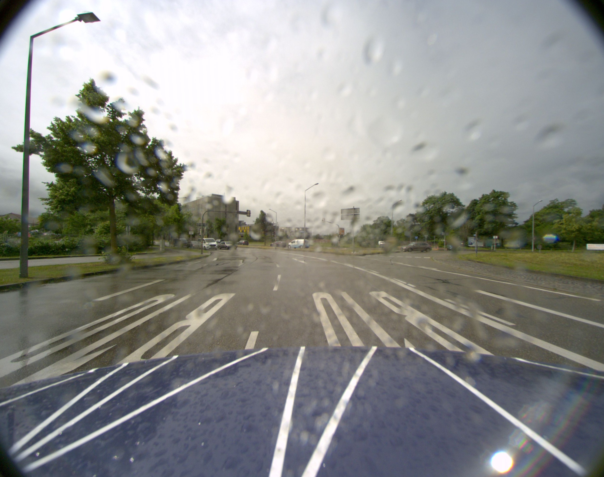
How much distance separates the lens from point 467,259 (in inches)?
625

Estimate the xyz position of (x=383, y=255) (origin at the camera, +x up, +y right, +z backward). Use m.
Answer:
(-1.57, 8.81, -23.19)

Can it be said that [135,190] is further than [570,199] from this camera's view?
No

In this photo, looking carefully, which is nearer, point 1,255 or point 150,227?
point 1,255

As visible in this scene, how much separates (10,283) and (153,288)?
5469 millimetres

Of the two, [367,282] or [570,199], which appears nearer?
[367,282]

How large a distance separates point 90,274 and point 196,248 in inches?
1042

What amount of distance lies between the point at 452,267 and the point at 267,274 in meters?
10.7

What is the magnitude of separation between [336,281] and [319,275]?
5.53 ft

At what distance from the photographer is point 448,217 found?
7498 centimetres

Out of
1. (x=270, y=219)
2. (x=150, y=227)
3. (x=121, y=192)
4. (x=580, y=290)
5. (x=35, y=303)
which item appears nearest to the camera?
(x=35, y=303)

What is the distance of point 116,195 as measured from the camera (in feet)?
41.1

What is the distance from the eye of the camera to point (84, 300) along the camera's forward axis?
6.11 m

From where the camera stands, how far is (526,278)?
854cm

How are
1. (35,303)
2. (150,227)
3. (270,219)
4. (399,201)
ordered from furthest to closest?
1. (270,219)
2. (399,201)
3. (150,227)
4. (35,303)

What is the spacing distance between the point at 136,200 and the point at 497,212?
8088 centimetres

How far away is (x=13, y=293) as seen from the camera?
6.99m

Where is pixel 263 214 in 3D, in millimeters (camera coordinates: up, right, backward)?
(7467, -11169, -59777)

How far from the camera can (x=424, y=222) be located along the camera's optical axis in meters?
79.5

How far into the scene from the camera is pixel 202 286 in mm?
7788

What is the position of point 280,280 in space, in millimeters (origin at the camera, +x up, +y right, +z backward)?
(-1639, -945, -8773)

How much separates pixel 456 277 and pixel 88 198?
1863 cm

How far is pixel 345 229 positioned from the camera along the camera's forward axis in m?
47.2
